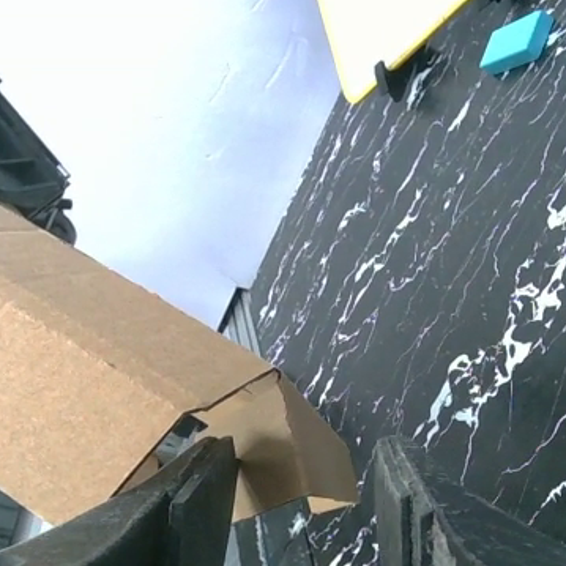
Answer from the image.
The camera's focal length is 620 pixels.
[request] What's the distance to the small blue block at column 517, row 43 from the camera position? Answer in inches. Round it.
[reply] 17 in.
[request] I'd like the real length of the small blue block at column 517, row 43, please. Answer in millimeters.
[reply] About 57 mm, I think.
